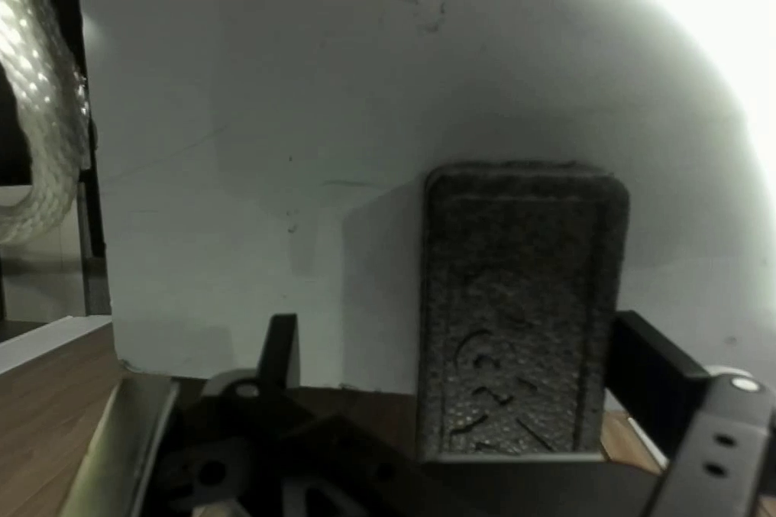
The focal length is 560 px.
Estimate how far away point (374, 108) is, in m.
0.173
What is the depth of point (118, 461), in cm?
9.2
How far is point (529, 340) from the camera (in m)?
0.148
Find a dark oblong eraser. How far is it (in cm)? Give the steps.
Pixel: (525, 218)
Edge pixels: (421, 309), (613, 314)
Size in the image = √((613 - 421)² + (314 - 309)²) = 192 px
Physical size ≈ 4.9 cm
Distance = focal length × physical size / size in the image = 560 × 4.9 / 192 = 14.3 cm
